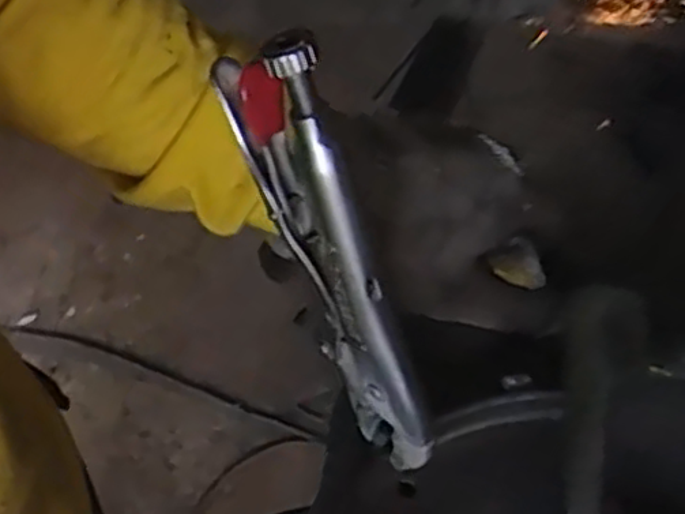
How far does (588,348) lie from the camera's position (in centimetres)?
36.6

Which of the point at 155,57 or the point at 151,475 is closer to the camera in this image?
the point at 155,57

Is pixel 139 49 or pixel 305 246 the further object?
pixel 139 49

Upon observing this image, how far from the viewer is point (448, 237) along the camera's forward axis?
1.206 ft

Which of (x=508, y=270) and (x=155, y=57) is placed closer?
(x=155, y=57)

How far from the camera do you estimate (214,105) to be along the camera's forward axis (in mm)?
341

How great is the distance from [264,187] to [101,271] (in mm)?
1229

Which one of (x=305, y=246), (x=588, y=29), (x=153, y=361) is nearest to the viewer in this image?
(x=305, y=246)

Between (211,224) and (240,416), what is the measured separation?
955 millimetres

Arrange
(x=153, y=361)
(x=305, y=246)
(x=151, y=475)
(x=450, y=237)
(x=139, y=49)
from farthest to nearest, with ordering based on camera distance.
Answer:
1. (x=153, y=361)
2. (x=151, y=475)
3. (x=450, y=237)
4. (x=139, y=49)
5. (x=305, y=246)

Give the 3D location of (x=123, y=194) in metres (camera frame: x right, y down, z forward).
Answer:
(-0.100, -0.029, 0.383)

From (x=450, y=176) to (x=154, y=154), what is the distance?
12.6cm

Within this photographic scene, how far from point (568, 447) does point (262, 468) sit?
90.1 cm

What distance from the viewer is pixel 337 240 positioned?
267 mm

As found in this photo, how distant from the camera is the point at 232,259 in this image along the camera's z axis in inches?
56.30

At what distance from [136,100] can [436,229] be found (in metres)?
0.135

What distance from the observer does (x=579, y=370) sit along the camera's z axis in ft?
1.211

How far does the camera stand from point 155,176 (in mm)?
365

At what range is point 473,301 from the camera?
1.271 feet

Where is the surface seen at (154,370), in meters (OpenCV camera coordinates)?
(-0.295, 0.178, 1.316)

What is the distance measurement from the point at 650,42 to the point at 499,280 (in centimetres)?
154.8

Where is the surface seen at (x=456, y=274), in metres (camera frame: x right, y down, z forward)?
(0.049, 0.008, 0.377)

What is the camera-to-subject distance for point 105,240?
145.9 cm
